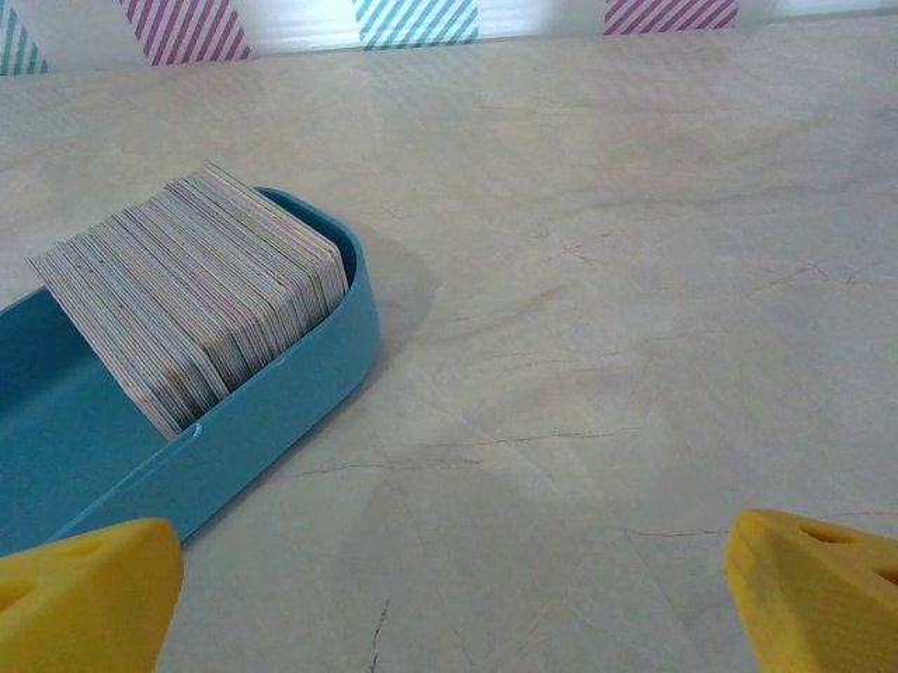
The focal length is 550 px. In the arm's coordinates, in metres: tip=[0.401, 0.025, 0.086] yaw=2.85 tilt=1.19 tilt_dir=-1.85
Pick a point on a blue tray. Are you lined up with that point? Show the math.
Blue tray: at (86, 463)
Going straight down, the gripper lands at: (466, 651)
Error right in the picture ~ -0.132 m
Error up in the picture ~ 0.062 m
Picture right, in the arm's axes = (cos(yaw), sin(yaw)) = (cos(2.85), sin(2.85)) = (-0.958, 0.287)
Picture up, in the arm's axes = (-sin(yaw), cos(yaw)) = (-0.287, -0.958)
Move = error right * picture right + error up * picture up = -0.132 * (-0.958, 0.287) + 0.062 * (-0.287, -0.958) = (0.109, -0.097) m
Target = tip + move = (0.401, 0.025) + (0.109, -0.097) = (0.510, -0.072) m
Length of the move = sqrt(0.109**2 + (-0.097)**2) = 0.146 m
Lined up (within 0.02 m)? 0.146 >= 0.02, so no
